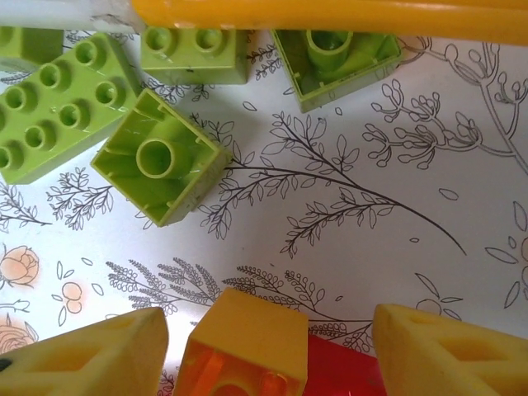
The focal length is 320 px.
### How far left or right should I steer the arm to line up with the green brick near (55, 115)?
From here, 79 millimeters left.

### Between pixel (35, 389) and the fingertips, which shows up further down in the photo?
Pixel (35, 389) is further down in the photo.

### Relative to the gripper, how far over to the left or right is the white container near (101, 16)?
Maybe 48 millimeters left.

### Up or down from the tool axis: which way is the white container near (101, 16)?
In gripper coordinates, the vertical direction toward the white container near (101, 16) is up.

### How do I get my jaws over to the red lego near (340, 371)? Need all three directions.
Head 25 millimeters right, 30 millimeters down and 5 millimeters forward.

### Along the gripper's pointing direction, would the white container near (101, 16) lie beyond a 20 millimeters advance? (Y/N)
Y

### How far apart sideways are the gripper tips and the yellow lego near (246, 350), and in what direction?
Maybe 6 millimeters left.

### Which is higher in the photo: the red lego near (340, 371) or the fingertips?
In the photo, the fingertips appear higher than the red lego near (340, 371).

